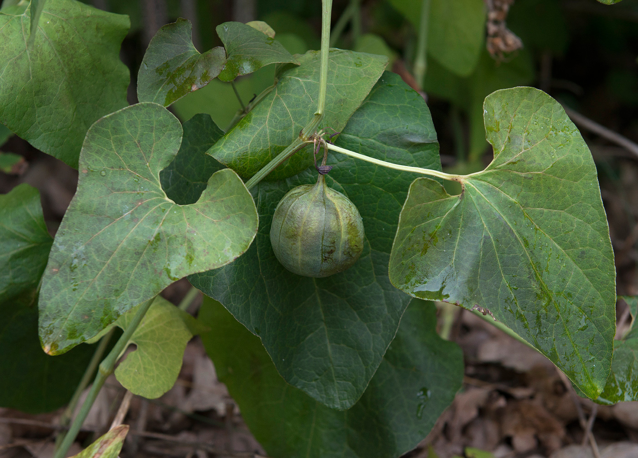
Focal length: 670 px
the pale green stem seen at 397,165 length estimate: 40 mm
the green spherical fruit span across: 28 mm
estimated depth of the green spherical fruit: 197 mm
depth of the heart-shaped leaf seen at 347,300: 228 mm
